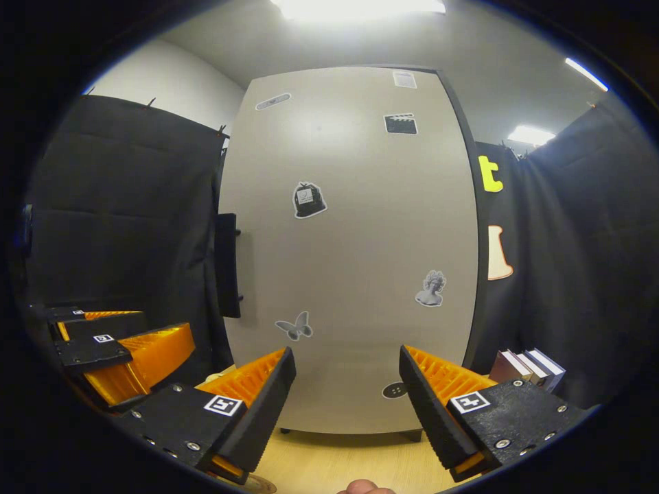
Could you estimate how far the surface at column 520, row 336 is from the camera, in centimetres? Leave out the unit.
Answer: 64.1
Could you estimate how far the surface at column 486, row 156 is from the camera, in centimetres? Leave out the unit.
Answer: 95.6
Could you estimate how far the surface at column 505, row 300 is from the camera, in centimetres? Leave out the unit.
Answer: 71.6
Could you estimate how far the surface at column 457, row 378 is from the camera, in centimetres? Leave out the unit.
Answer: 8.1
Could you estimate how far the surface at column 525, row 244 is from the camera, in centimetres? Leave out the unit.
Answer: 74.7
